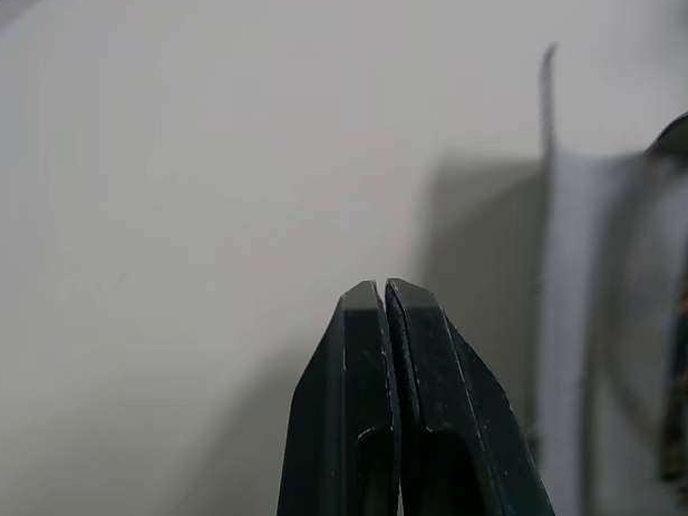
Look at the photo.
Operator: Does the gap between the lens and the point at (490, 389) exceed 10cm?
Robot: no
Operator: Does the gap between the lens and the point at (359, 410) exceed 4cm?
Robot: yes
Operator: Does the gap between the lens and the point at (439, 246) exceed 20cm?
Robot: no
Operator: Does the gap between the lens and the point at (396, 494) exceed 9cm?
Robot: no
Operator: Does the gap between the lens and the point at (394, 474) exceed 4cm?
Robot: yes
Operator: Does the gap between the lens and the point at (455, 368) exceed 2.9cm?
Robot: yes
